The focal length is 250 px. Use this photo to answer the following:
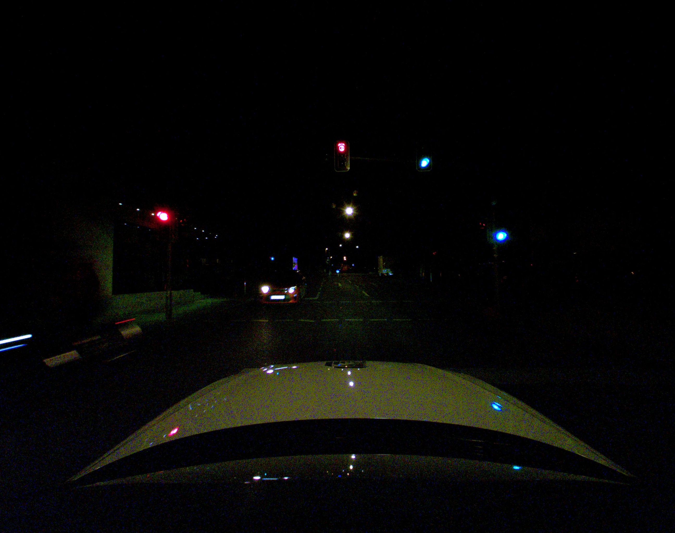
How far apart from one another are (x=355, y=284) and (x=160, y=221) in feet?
51.4

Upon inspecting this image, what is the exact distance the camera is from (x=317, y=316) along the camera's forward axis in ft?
26.0

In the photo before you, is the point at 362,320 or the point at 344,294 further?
the point at 344,294

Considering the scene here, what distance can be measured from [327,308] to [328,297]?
11.4 feet

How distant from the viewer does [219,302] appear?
35.7 feet

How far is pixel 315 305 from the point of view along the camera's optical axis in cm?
1031

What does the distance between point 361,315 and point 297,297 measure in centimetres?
348

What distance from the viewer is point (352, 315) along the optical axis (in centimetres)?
799

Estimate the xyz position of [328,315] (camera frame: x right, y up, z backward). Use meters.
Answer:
(-0.44, -1.59, -8.03)

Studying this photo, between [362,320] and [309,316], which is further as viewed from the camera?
[309,316]

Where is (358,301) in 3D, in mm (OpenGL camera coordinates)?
(724, -1620, -11401)

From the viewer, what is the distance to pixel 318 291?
16.3m

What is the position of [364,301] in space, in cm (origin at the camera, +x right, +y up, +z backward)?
(103, -162, -1142)

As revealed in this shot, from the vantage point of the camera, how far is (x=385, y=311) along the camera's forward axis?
8746 mm

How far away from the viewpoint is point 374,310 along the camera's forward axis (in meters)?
8.98

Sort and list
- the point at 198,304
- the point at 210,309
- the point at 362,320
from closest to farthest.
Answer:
1. the point at 362,320
2. the point at 210,309
3. the point at 198,304

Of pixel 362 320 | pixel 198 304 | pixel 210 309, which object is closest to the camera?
pixel 362 320

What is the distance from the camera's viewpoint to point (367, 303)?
10.6 m

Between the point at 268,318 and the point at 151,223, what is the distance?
5444mm

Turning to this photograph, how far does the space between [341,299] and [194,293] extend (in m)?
6.76

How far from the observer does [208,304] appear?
34.1 feet

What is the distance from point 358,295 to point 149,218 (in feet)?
31.2

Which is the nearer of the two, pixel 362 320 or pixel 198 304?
pixel 362 320
